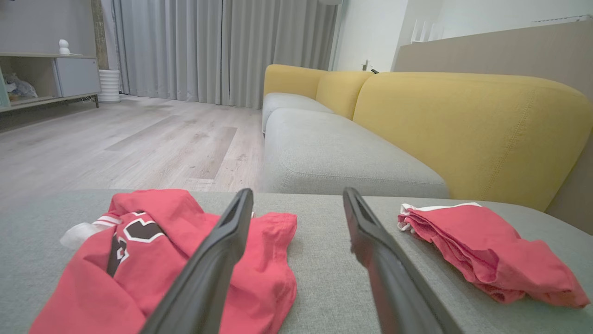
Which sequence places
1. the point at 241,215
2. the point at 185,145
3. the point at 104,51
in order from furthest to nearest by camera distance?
the point at 104,51, the point at 185,145, the point at 241,215

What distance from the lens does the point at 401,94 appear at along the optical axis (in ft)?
3.536

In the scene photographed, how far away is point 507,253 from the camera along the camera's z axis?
216mm

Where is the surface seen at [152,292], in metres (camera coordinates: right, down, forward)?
(-0.106, 0.085, 0.164)

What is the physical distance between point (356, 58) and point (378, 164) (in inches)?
82.26

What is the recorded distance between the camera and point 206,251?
69 millimetres

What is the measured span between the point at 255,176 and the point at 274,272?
1.119 meters

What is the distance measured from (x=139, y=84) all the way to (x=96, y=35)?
842 mm

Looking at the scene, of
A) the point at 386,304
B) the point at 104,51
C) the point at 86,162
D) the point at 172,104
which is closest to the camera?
the point at 386,304

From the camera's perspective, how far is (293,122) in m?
1.066

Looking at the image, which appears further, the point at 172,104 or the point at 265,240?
the point at 172,104

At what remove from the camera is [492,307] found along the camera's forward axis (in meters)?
0.221

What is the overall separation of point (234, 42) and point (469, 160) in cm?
332.2

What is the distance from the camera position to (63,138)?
142.1 centimetres

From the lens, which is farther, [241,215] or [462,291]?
[462,291]

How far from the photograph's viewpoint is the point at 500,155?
2.031 ft

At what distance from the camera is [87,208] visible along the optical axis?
298mm

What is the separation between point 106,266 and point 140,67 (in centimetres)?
381.4

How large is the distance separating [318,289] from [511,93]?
0.777 m

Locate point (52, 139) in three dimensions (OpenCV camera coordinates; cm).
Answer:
(-156.8, -24.6, 138.0)

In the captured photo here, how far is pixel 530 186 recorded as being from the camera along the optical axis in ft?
2.105

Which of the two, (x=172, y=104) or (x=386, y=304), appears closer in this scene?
(x=386, y=304)

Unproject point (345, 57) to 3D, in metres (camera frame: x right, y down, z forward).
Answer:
(0.584, -1.431, 2.684)
